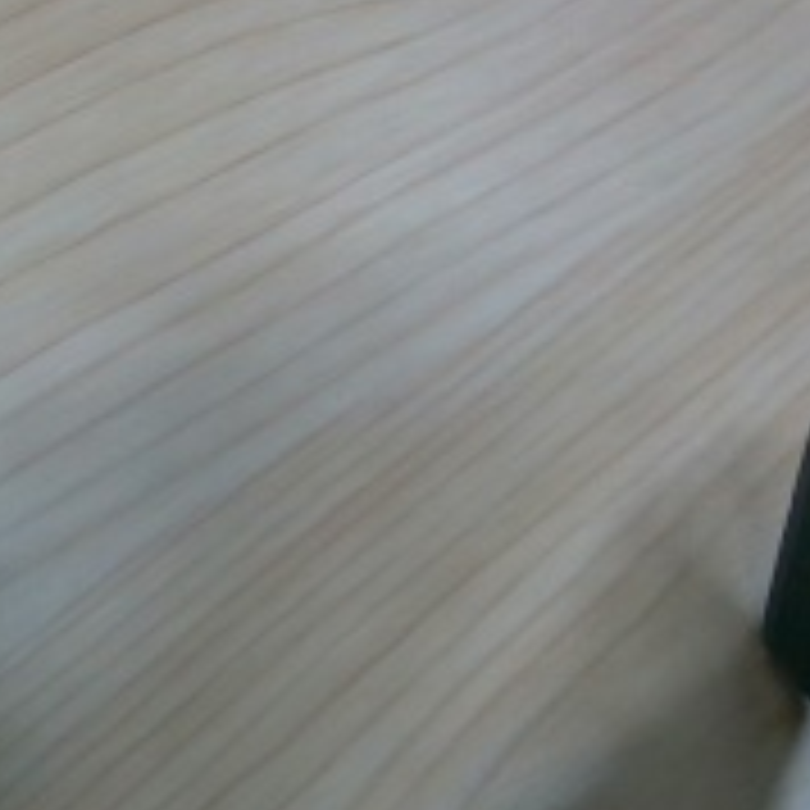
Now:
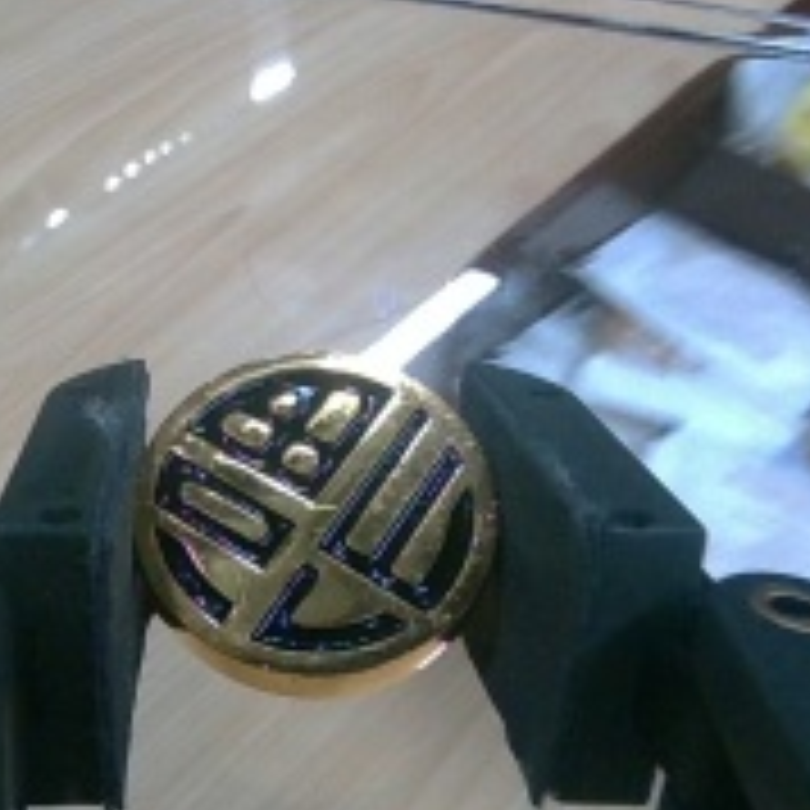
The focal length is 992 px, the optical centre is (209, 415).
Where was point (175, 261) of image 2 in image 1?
out of view
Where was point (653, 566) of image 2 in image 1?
on the gripper
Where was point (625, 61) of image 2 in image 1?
out of view
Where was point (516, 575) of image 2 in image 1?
on the gripper
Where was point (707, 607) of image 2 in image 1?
on the gripper
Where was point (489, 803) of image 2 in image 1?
out of view
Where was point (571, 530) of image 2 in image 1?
on the gripper
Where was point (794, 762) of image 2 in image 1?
on the gripper
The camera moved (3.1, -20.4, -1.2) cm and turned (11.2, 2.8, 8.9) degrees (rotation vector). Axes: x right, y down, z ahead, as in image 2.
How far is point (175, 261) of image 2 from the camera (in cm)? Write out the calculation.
Match in image 1: out of view, so can't triangulate
Depth by eye ≈ 31.5 cm
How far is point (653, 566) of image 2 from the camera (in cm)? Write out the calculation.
Match in image 1: it moves with the camera, so can't triangulate
Depth by eye ≈ 7.2 cm
